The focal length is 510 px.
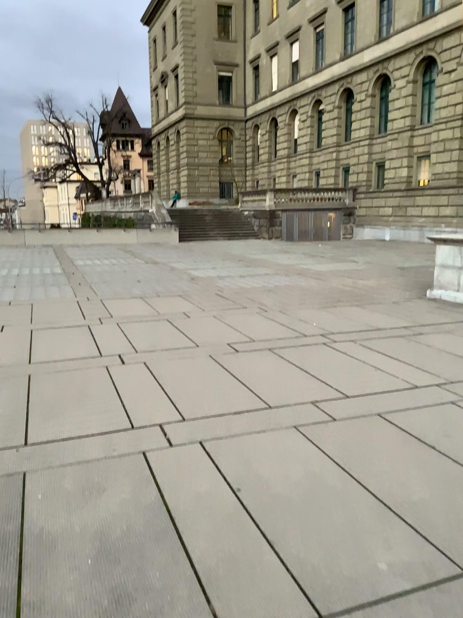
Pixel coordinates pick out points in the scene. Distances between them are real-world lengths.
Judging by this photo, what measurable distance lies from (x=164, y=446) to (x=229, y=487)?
0.71 metres

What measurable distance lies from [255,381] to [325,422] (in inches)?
44.2

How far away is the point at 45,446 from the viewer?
11.5 feet

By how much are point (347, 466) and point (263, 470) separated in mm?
542

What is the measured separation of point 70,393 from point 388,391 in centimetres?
286

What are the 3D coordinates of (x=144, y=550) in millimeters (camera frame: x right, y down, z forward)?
(-404, 1167, 2410)

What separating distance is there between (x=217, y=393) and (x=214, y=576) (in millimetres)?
2373

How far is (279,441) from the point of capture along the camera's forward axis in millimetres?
3600

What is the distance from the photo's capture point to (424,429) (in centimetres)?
381

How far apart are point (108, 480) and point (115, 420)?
900 millimetres

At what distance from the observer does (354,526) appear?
262 cm

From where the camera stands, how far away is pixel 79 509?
2.76 metres

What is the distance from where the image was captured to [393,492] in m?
2.94

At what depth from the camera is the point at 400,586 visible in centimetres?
219

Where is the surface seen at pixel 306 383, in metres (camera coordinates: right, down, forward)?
(0.73, 0.78, 4.91)

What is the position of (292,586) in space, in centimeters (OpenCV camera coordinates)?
(26, 122, 219)

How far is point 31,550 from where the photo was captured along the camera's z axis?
2.44 meters

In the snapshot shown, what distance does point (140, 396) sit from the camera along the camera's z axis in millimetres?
4484
